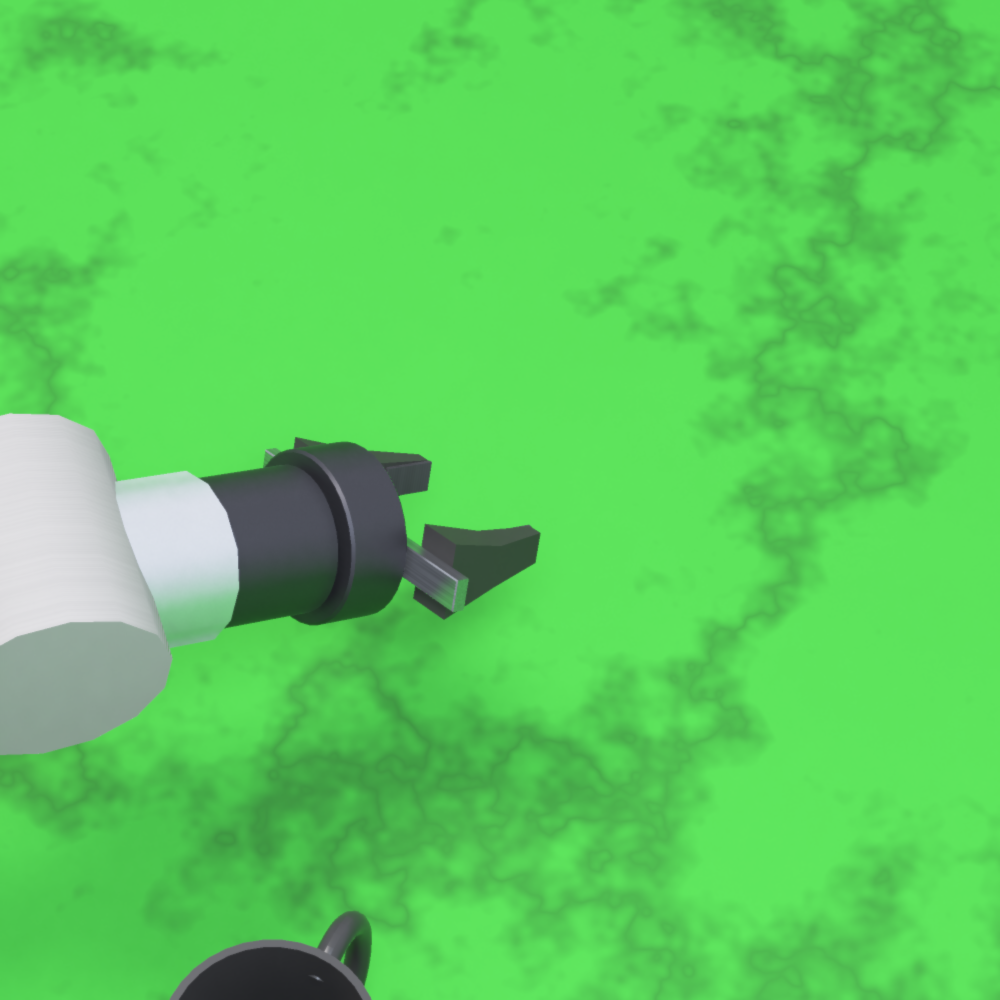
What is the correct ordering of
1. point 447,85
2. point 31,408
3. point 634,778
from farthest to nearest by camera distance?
point 447,85
point 31,408
point 634,778

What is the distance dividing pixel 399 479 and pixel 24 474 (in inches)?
8.07

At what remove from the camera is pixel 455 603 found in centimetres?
121.7

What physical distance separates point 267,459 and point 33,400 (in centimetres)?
18.4

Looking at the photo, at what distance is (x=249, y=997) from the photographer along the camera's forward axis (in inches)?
47.55

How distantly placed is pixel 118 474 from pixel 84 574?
0.295 meters

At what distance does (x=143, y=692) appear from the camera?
1165 millimetres

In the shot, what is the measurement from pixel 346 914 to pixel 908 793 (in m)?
0.263

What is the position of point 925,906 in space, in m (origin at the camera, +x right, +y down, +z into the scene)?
(0.171, 0.163, 1.313)

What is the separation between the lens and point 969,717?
1362 millimetres

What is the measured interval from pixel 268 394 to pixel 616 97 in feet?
0.769

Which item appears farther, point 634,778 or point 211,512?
point 634,778

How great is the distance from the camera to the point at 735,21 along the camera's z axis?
1.572 meters

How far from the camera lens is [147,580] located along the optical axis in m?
1.163

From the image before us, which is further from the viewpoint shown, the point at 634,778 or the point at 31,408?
the point at 31,408

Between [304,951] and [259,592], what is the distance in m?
0.132

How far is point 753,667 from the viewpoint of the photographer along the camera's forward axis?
1373 millimetres

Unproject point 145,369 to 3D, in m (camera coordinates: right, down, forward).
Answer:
(-0.157, -0.058, 1.451)

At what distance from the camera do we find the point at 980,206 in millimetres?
1512

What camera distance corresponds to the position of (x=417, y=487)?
1.315m

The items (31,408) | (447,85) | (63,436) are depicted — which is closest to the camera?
(63,436)

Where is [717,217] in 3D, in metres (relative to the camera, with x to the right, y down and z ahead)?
(0.100, -0.130, 1.505)
